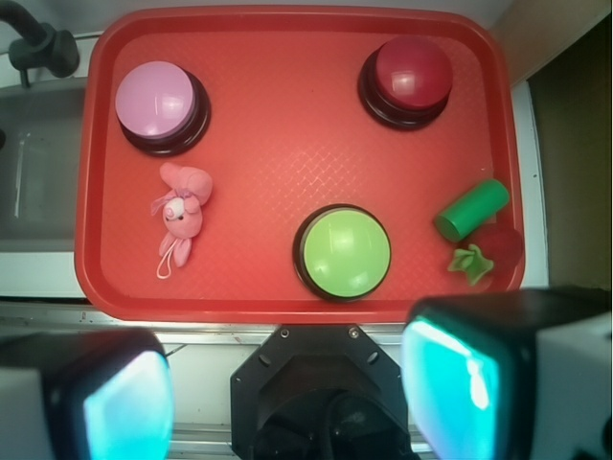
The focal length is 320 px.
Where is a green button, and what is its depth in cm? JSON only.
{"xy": [342, 251], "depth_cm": 25.9}
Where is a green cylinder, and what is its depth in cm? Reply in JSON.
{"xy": [471, 210], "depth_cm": 27.0}
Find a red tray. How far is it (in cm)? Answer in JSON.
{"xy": [288, 134], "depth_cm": 29.8}
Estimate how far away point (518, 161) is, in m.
0.287
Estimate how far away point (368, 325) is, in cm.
28.3
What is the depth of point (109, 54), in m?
0.297
